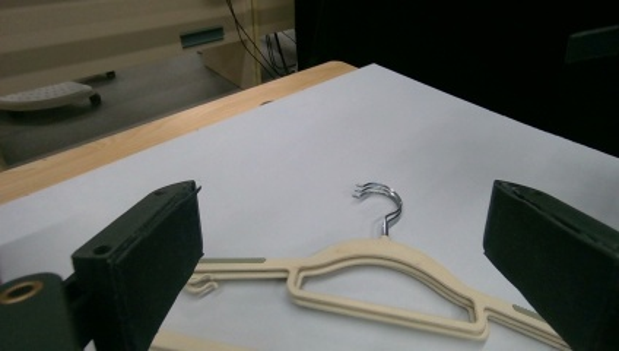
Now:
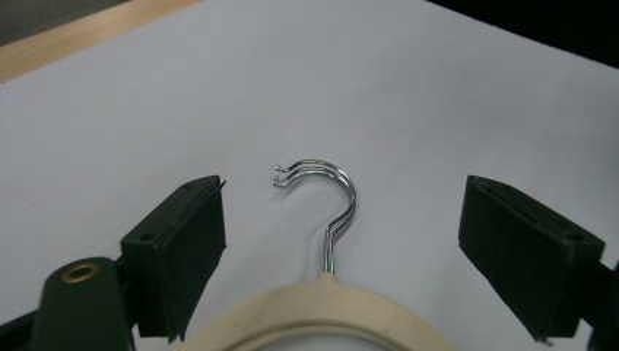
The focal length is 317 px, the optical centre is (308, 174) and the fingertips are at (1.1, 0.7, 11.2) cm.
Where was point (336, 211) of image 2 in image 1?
[389, 212]
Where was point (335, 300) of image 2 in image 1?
[389, 247]
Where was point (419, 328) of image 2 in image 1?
[437, 266]
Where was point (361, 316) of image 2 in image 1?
[404, 256]
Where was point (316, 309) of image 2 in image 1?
[378, 250]
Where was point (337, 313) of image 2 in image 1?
[390, 253]
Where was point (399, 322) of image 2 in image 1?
[425, 261]
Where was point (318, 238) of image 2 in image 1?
[379, 224]
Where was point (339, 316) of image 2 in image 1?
[391, 254]
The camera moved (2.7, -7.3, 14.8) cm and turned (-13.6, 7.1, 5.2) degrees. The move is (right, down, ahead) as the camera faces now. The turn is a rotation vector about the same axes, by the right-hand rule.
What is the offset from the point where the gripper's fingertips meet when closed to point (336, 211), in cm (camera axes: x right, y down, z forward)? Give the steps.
Match in image 1: (389, 212)
Lens distortion: small
Without the rotation = (389, 212) rotated by (13.6, -7.1, -5.2) degrees = (348, 131)
Parallax in y = 131 - 211 = -80 px
Pixels from centre = 131 - 174 = -43 px
Depth = (focal length * move down - pixels from centre * move ahead) / parallax = (317 * (-7.3) - (-43) * 14.8) / (-80) = (-2314.1 - (-636.4)) / (-80) = -1677.7 / (-80) = 21.0 cm
Right of the camera = (x - centre x) * depth / focal length = (336 - 308) * 21.0 / 317 = 1.9 cm
Down from the camera = (y - centre y) * depth / focal length = (211 - 174) * 21.0 / 317 = 2.5 cm
From the fingertips = (right, down, depth) - fingertips = (1.9, 2.5, 21.0) - (1.1, 0.7, 11.2) = (0.8, 1.8, 9.8) cm
Between the fingers? no
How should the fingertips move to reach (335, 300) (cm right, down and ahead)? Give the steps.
Match in image 1: (389, 247)
Lens distortion: small
Without the rotation = (389, 247) rotated by (13.6, -7.1, -5.2) degrees = (349, 164)
Parallax in y = 164 - 300 = -136 px
Pixels from centre = 164 - 174 = -10 px
Depth = (focal length * move down - pixels from centre * move ahead) / parallax = (317 * (-7.3) - (-10) * 14.8) / (-136) = (-2314.1 - (-148)) / (-136) = -2166.1 / (-136) = 15.9 cm
Right of the camera = (x - centre x) * depth / focal length = (335 - 308) * 15.9 / 317 = 1.4 cm
Down from the camera = (y - centre y) * depth / focal length = (300 - 174) * 15.9 / 317 = 6.3 cm
From the fingertips = (right, down, depth) - fingertips = (1.4, 6.3, 15.9) - (1.1, 0.7, 11.2) = (0.3, 5.6, 4.7) cm
Between the fingers? no
